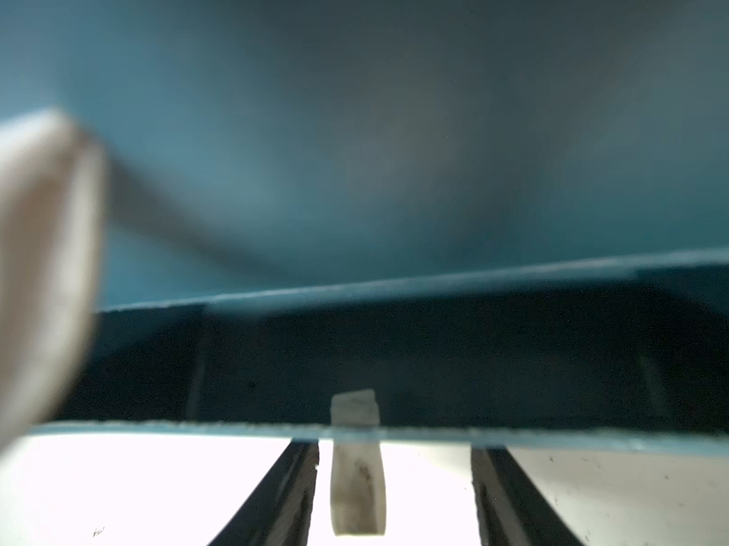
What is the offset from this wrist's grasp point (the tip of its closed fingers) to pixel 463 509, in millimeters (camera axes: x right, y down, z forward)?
(44, 67, 64)

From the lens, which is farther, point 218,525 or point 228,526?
point 218,525

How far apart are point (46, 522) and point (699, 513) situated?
397mm

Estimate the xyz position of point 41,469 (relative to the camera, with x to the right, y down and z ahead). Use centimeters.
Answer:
(-24.3, 13.9, 25.4)

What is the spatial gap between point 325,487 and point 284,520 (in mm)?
132

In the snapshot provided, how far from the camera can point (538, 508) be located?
0.200ft

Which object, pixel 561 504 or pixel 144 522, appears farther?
pixel 144 522

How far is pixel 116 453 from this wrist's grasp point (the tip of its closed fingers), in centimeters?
24.6

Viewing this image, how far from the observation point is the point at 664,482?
0.136m

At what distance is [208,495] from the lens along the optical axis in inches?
8.09

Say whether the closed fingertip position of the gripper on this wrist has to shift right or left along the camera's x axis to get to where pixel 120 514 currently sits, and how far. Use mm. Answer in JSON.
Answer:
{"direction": "left", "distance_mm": 172}

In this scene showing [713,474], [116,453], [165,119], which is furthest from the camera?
[116,453]

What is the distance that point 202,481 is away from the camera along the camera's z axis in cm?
21.0

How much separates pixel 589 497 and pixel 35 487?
373 millimetres

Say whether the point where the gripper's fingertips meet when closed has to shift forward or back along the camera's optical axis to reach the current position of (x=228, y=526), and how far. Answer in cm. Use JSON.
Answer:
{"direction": "back", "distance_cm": 3.3}

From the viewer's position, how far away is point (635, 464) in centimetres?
14.1

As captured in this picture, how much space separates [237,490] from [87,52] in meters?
0.224

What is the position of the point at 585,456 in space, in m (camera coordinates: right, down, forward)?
(0.114, 0.088, 0.149)

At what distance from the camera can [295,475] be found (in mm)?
75

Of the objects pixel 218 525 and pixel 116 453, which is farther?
pixel 116 453

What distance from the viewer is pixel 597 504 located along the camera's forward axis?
14.2cm

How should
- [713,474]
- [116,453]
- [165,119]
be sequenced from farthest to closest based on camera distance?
[116,453], [713,474], [165,119]

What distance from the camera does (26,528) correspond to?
24.0 cm

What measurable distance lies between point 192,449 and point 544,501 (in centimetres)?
23.1

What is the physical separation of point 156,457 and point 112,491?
3.7 centimetres

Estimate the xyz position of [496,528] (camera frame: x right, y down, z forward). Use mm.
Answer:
(34, 61, 76)

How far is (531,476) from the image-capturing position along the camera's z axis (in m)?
0.154
